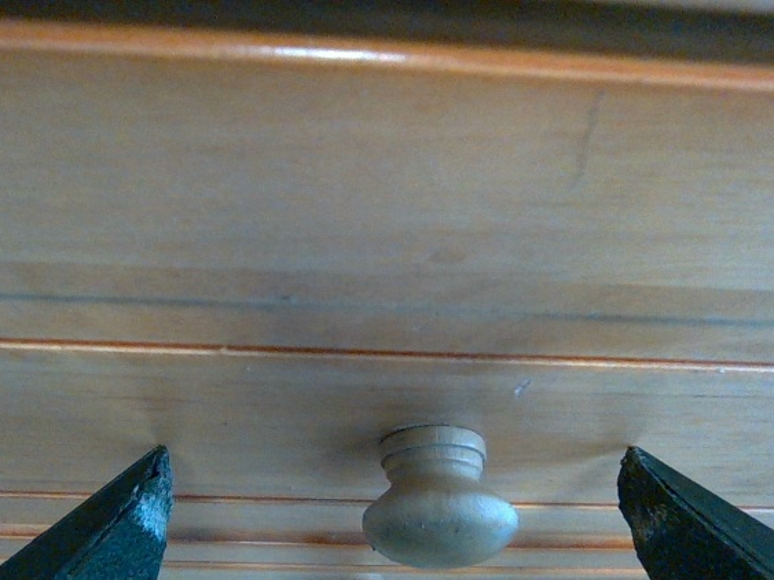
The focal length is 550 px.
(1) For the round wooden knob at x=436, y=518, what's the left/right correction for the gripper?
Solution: right by 7 mm
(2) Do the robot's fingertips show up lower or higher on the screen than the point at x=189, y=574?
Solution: higher
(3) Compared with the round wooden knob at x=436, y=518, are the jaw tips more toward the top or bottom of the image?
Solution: top
